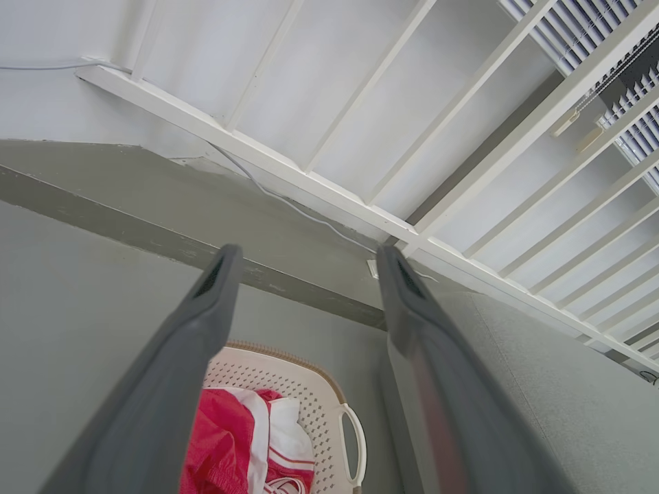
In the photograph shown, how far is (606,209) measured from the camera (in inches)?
42.89

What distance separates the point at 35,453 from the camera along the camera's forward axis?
371 mm

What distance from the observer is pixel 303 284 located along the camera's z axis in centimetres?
81.6

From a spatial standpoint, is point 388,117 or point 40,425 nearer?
point 40,425

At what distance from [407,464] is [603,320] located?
125.5 cm

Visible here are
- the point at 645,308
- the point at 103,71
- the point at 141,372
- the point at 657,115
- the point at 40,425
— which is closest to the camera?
the point at 141,372

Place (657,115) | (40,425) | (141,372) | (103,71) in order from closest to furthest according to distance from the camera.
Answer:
1. (141,372)
2. (40,425)
3. (103,71)
4. (657,115)

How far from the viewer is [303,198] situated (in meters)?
1.049

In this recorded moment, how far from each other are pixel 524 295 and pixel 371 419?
31.23 inches

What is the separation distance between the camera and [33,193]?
545 millimetres

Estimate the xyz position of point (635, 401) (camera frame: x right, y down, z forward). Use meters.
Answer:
(0.580, 0.293, 0.668)

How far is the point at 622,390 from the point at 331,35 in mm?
974

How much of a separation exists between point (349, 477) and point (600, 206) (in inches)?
40.03

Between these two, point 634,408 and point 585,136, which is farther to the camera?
point 585,136

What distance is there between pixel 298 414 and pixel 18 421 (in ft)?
1.315

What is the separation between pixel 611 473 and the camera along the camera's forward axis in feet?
1.563

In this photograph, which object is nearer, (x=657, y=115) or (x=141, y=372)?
(x=141, y=372)

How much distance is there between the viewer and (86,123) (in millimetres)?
630

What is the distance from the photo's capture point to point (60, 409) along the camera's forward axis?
1.364 feet

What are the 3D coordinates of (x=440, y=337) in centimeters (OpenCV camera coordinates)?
(2.3, 1.9, 7.3)

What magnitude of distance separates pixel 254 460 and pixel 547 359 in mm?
523

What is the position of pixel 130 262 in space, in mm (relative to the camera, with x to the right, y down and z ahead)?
(-393, 31, 631)

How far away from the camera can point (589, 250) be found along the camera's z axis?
1175 mm
